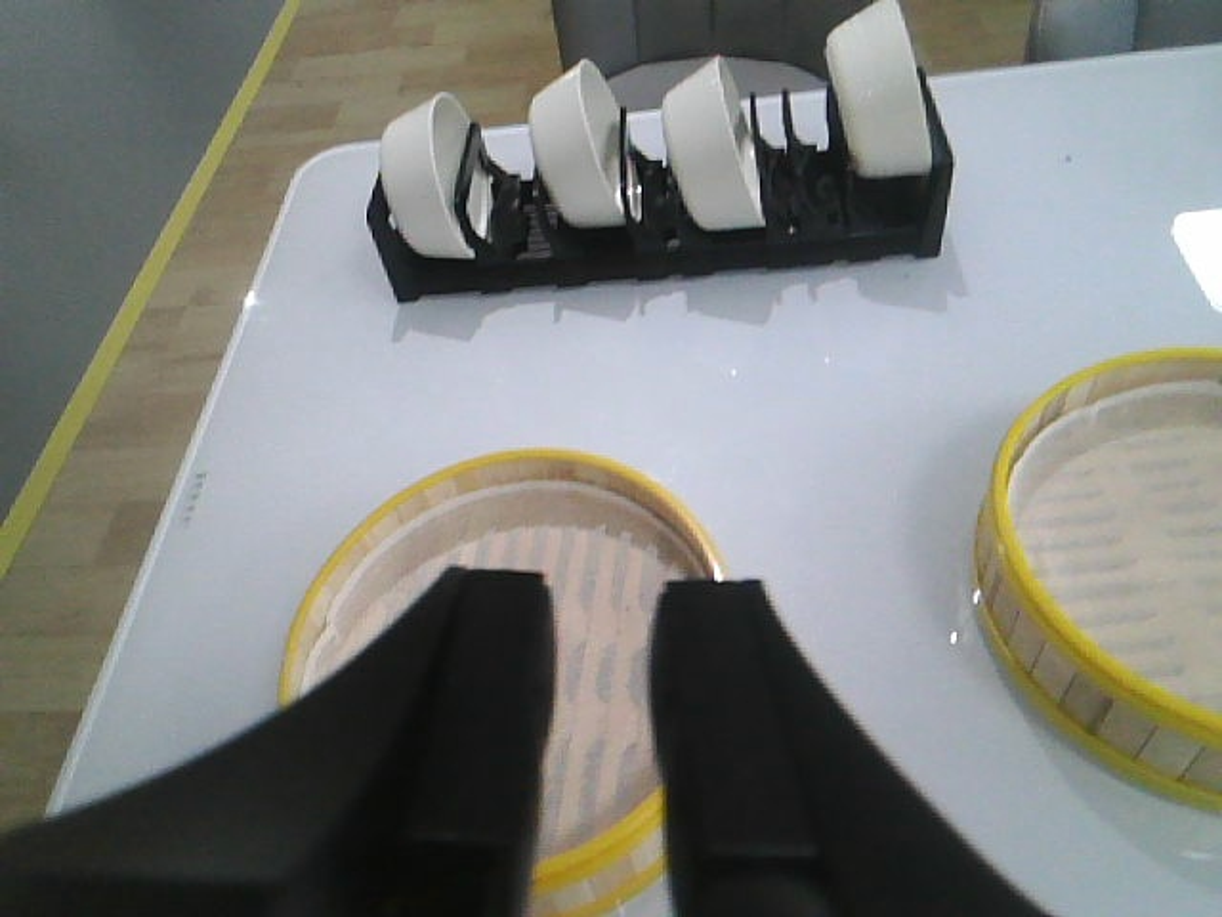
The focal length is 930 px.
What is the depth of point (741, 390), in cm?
61.2
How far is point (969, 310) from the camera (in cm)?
63.3
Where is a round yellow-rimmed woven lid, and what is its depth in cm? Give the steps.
Position in the image: (1100, 514)
Opposite edges: (1097, 365), (1097, 753)
Apparent size = 753 - 365 = 388 px
Actual size: about 19.8 cm
Distance = focal length * actual size / apparent size = 930 * 19.8 / 388 = 47.5 cm
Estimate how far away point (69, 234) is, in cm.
189.7
